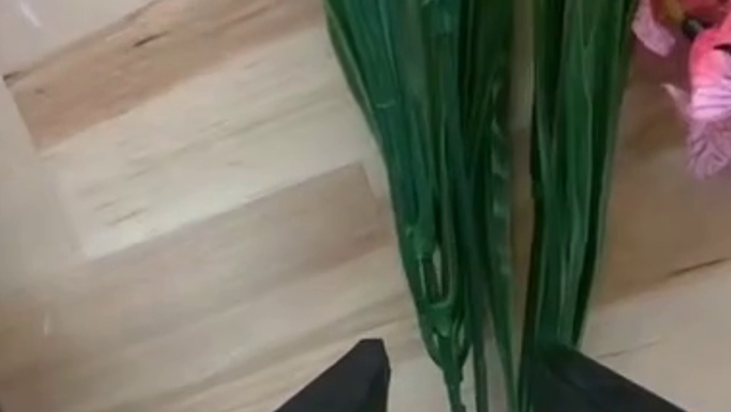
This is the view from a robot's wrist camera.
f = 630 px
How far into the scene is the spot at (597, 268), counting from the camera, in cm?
Roughly 11.6 cm.
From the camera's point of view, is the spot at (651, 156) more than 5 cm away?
Yes
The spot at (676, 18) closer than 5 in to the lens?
Yes
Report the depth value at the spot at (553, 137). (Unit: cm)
I'd estimate 10.7 cm.
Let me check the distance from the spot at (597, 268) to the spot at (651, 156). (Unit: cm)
2.3 cm
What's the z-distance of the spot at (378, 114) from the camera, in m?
About 0.111 m from the camera.
